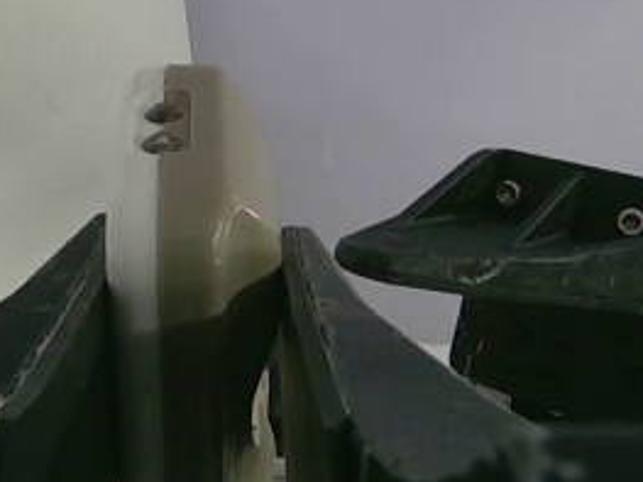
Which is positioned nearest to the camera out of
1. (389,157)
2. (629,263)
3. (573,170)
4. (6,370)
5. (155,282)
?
(6,370)

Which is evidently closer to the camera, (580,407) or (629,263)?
(629,263)

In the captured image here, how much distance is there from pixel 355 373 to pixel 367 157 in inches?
29.73

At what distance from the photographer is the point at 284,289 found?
0.407 feet

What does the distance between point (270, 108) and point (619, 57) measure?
29.0 cm

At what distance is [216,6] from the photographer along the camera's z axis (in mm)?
813

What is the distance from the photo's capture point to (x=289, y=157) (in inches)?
33.44

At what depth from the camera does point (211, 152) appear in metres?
0.12

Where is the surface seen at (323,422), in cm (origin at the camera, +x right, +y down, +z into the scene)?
(0.0, 1.4, 7.9)

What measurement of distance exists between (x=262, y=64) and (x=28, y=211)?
1.140 ft

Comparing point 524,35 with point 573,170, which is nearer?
point 573,170

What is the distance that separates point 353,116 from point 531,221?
2.012ft

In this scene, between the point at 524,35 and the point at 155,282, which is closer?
the point at 155,282

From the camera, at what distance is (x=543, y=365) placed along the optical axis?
0.814 feet

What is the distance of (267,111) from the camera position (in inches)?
32.99

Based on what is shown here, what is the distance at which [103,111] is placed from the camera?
62.6cm

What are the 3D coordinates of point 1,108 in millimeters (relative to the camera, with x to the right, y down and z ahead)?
(-170, -70, 496)

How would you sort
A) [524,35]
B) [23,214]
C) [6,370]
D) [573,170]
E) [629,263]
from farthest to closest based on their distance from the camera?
[524,35], [23,214], [573,170], [629,263], [6,370]

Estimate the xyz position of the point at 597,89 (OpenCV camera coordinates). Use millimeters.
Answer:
(222, -124, 788)

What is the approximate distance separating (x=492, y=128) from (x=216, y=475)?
2.319ft

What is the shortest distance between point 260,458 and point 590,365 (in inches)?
4.65

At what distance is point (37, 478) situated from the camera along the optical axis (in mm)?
81

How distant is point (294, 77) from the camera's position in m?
0.82
